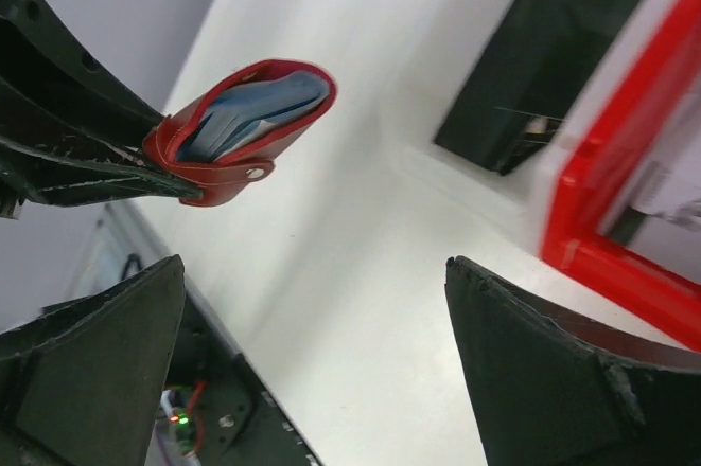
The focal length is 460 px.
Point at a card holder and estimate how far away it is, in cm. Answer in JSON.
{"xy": [222, 177], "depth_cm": 22.8}
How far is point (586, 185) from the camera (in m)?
0.208
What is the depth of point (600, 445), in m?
0.069
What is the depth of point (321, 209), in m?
0.402
